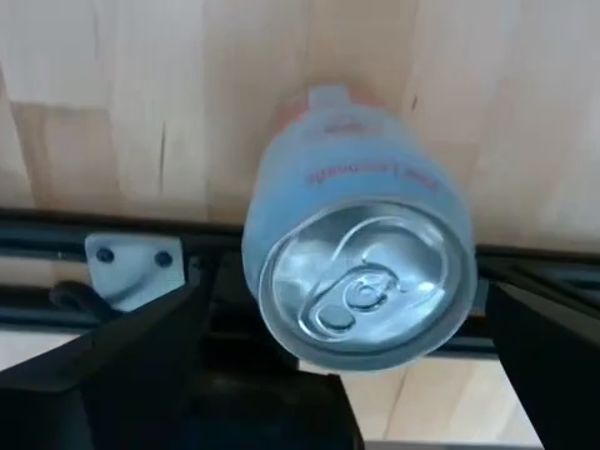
[request] The can: offset from the fingertips, in the hand frame?
[reply] right 0.3 centimeters; up 1.8 centimeters; back 0.6 centimeters
